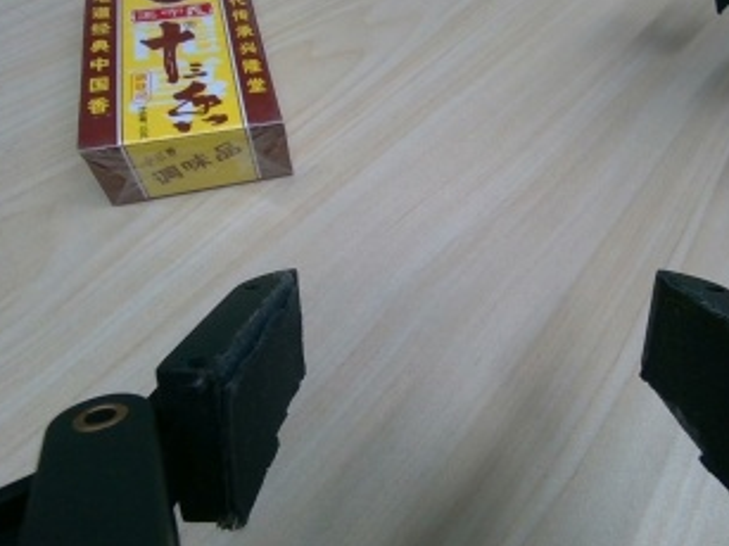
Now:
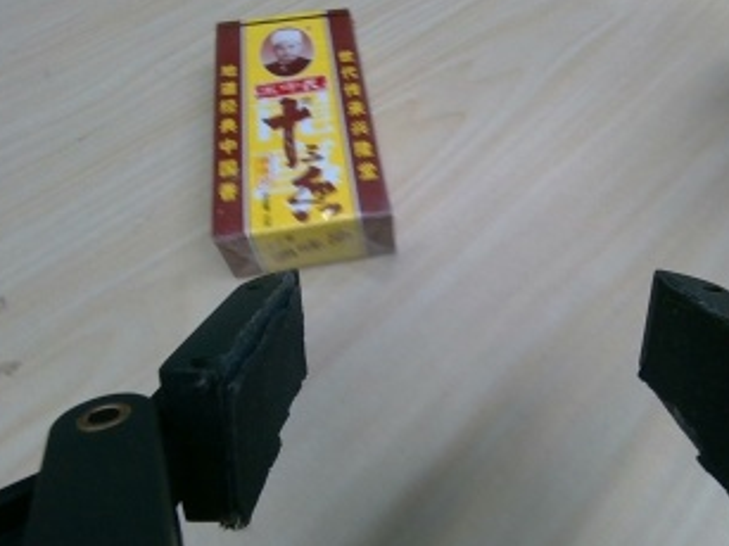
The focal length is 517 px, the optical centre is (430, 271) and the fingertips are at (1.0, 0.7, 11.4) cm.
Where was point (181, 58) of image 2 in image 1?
out of view
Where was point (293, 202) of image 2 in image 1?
[173, 114]
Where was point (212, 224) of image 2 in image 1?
[79, 135]
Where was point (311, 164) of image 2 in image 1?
[194, 80]
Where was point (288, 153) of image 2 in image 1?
[168, 70]
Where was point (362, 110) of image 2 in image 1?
[250, 32]
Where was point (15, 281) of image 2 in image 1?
out of view
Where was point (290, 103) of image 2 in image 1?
[172, 26]
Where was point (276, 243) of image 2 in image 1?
[156, 158]
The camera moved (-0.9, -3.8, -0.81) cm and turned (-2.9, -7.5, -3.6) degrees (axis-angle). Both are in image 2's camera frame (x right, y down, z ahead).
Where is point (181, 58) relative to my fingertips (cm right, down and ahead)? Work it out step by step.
Match in image 1: out of view, so can't triangulate
Depth by eye ≈ 24.7 cm
Right of the camera ≈ -12.0 cm
Down from the camera ≈ -10.3 cm
Offset = (right, down, depth) - fingertips = (-12.0, -10.3, 24.7) - (1.0, 0.7, 11.4) = (-13.0, -11.0, 13.3) cm
Between the fingers? no
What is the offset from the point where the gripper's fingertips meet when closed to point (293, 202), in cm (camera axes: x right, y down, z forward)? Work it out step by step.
Match in image 1: (173, 114)
Lens distortion: small
Without the rotation = (173, 114) rotated by (2.9, 7.5, 3.6) degrees = (260, 81)
Shift in y = 81 - 202 = -121 px
Pixels from centre = 81 - 271 = -190 px
Depth = (focal length · move down - pixels from centre · move ahead) / shift = (517 · (-3.8) - (-190) · (-0.81)) / (-121) = (-1964.6 - 153.9) / (-121) = -2118.5 / (-121) = 17.5 cm
Right of the camera = (x - centre x) · depth / focal length = (293 - 430) · 17.5 / 517 = -4.6 cm
Down from the camera = (y - centre y) · depth / focal length = (202 - 271) · 17.5 / 517 = -2.3 cm
Offset = (right, down, depth) - fingertips = (-4.6, -2.3, 17.5) - (1.0, 0.7, 11.4) = (-5.6, -3.0, 6.1) cm
Between the fingers? no
